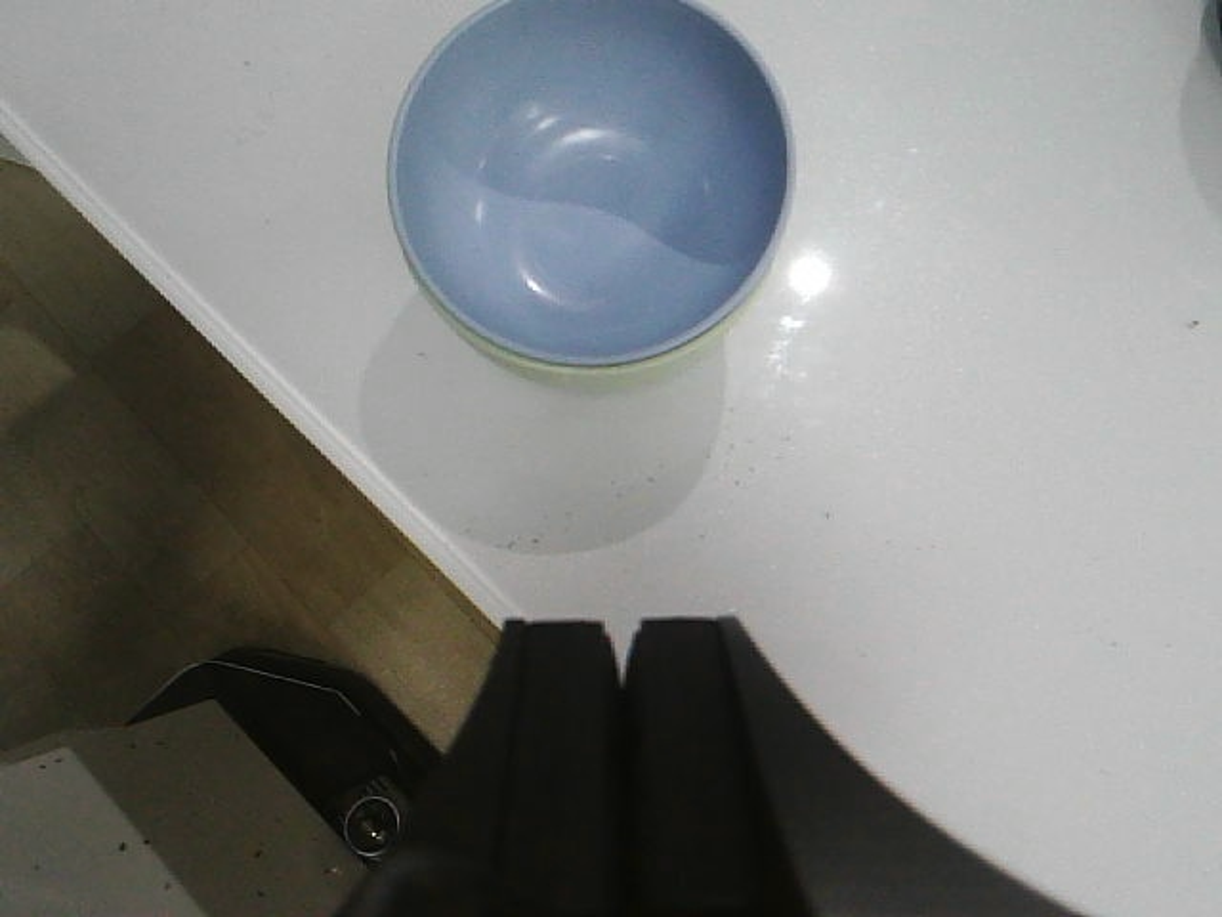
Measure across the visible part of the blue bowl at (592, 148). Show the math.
True size: about 13.3 cm
Opposite edges: (390, 183), (787, 183)
Apparent size = 787 - 390 = 397 px
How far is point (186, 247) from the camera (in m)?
0.390
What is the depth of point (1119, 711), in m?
0.321
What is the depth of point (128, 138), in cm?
40.9
